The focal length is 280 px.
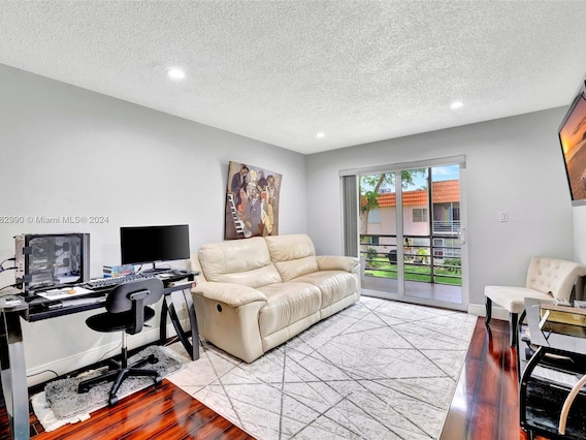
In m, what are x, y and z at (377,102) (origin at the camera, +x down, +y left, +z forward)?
(-1.18, -0.86, 2.83)

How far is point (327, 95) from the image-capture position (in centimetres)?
267

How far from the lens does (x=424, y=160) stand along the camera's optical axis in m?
3.85

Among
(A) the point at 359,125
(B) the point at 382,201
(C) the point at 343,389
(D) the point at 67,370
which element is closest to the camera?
(C) the point at 343,389

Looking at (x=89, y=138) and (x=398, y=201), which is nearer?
(x=89, y=138)

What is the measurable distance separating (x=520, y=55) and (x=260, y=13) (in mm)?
1865

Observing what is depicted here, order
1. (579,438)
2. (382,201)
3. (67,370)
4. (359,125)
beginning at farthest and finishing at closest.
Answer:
(382,201) > (359,125) > (67,370) > (579,438)

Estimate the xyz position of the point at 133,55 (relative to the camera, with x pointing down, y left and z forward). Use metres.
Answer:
(-1.16, 1.11, 2.06)

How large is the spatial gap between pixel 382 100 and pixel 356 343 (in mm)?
2423

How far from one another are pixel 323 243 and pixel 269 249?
1.29 metres

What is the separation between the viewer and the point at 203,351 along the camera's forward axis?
8.98ft

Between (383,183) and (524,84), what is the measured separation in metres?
2.14

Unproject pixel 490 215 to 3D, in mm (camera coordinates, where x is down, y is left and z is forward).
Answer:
(-57, -2422, 3356)

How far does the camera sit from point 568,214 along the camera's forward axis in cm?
288

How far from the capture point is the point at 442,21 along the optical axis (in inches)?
64.2

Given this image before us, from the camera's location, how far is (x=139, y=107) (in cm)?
296

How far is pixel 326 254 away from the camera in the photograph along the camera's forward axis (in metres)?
4.89

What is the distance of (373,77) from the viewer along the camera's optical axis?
2.31 meters

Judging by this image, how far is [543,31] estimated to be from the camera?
172cm

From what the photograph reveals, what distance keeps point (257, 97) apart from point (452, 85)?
1.77 meters

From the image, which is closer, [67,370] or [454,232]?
[67,370]

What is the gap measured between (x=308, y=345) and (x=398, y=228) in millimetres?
2224

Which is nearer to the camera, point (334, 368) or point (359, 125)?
point (334, 368)
